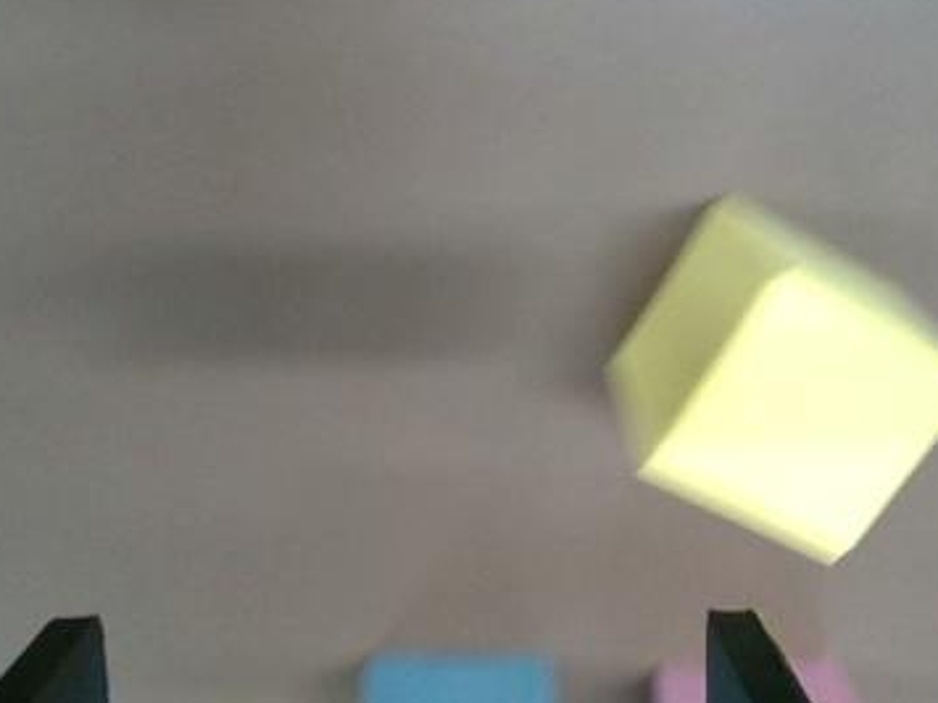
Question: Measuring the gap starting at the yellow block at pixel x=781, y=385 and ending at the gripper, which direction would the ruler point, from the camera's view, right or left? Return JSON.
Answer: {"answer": "left"}

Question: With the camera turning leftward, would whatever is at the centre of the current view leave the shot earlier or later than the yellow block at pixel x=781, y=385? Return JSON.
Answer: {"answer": "later"}

